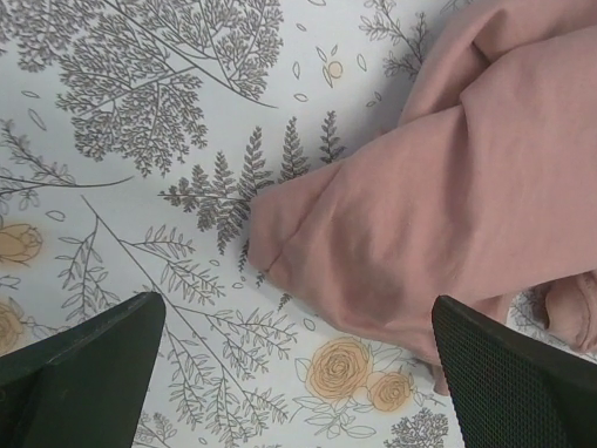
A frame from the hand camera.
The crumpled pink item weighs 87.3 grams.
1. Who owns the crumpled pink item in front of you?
I can't tell from the photo who owns the pink item.
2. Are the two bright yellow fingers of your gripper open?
The two gripper fingers are apart, but they're black rather than bright yellow.
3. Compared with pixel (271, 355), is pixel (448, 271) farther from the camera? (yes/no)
no
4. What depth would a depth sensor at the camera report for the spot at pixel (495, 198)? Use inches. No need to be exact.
approx. 8 inches
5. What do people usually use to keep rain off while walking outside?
An umbrella
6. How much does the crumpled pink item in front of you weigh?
The pink item weighs 87.3 grams.
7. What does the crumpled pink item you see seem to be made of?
Soft fabric
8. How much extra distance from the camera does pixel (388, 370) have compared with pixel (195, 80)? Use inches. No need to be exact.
approx. 3 inches
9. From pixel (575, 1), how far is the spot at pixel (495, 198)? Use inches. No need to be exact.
approx. 4 inches
